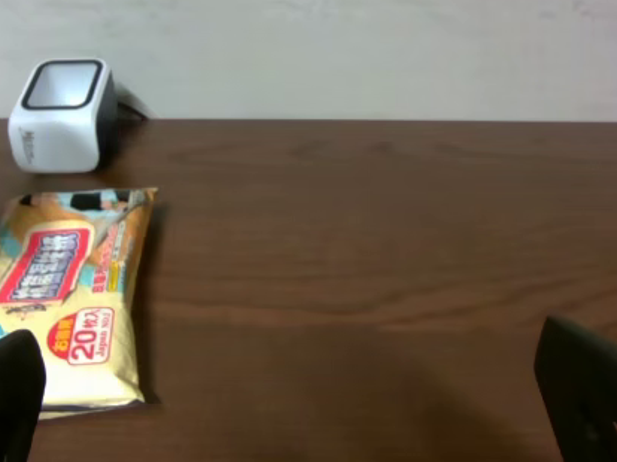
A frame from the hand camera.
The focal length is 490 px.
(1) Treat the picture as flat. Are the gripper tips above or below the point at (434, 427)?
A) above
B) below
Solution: A
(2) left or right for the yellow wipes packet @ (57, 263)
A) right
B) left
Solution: B
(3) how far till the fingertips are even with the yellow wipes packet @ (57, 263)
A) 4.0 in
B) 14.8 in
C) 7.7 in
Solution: C
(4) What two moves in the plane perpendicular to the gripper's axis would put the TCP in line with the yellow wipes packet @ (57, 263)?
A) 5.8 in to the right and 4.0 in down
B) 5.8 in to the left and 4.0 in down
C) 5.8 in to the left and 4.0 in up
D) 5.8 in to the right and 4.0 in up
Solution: B
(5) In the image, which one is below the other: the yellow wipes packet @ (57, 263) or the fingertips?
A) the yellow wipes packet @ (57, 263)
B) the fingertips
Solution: B
